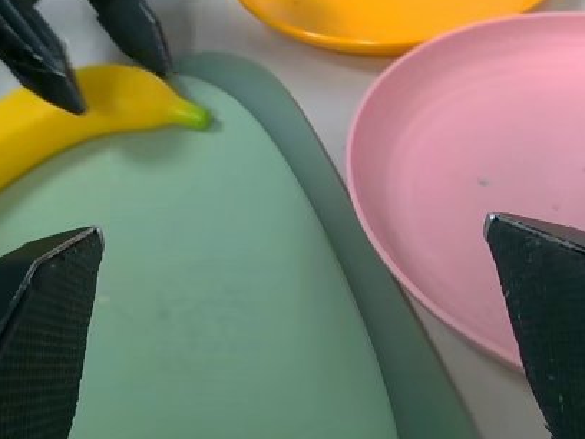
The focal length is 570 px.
**Tell me the distance between the camera and the point at (x=214, y=89).
[a] 52.7 cm
[b] 16.5 cm
[c] 29.5 cm
[d] 94.0 cm**
[c] 29.5 cm

**Give an estimate of the distance between the point at (x=413, y=198) and the point at (x=307, y=346).
[a] 8.1 cm
[b] 2.2 cm
[c] 15.7 cm
[d] 4.2 cm**
[a] 8.1 cm

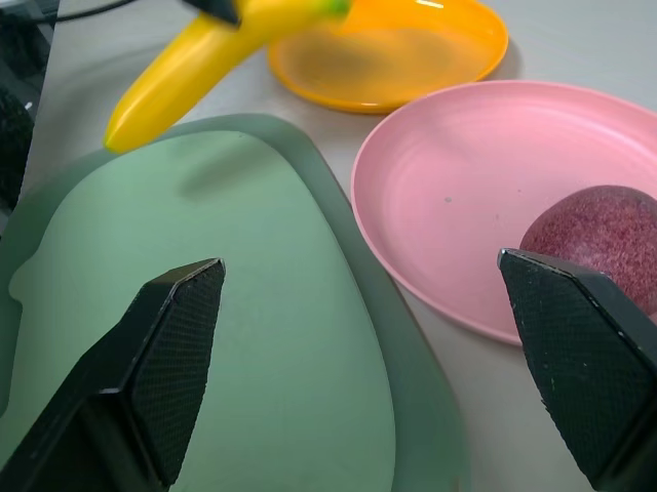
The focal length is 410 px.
**Tell me the distance between the camera and the point at (x=327, y=420).
[a] 33.6 cm
[b] 16.6 cm**
[b] 16.6 cm

**Give an estimate of the distance between the point at (x=385, y=338) and the point at (x=588, y=222).
[a] 19.6 cm
[b] 39.1 cm
[c] 9.8 cm**
[c] 9.8 cm

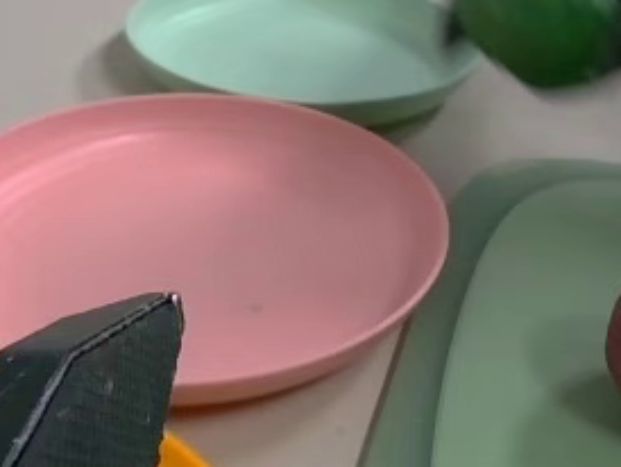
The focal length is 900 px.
**Tell me the distance between the camera and the point at (x=395, y=248).
[a] 18.1 cm
[b] 34.5 cm**
[b] 34.5 cm

**Give an estimate of the distance between the point at (x=3, y=171) and the point at (x=452, y=232).
[a] 11.5 cm
[b] 18.3 cm**
[b] 18.3 cm

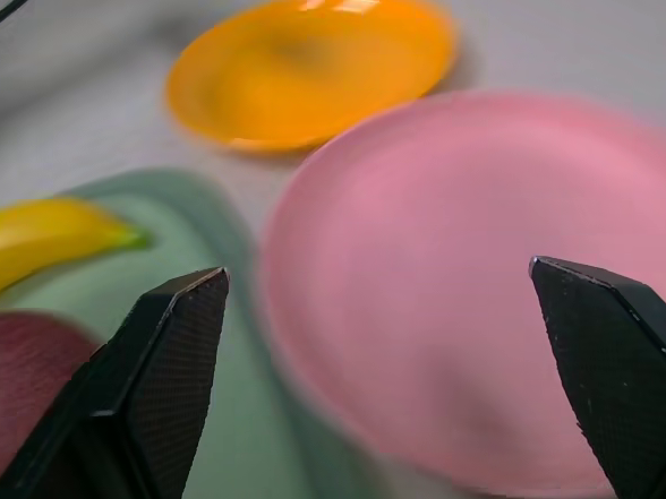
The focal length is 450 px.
**Tell me the distance between the camera and the point at (x=14, y=268).
[a] 21.9 cm
[b] 6.6 cm
[c] 12.0 cm
[d] 40.1 cm**
[a] 21.9 cm

**Give an estimate of the distance between the point at (x=370, y=448) and the point at (x=302, y=349).
[a] 2.5 cm
[b] 4.2 cm**
[b] 4.2 cm

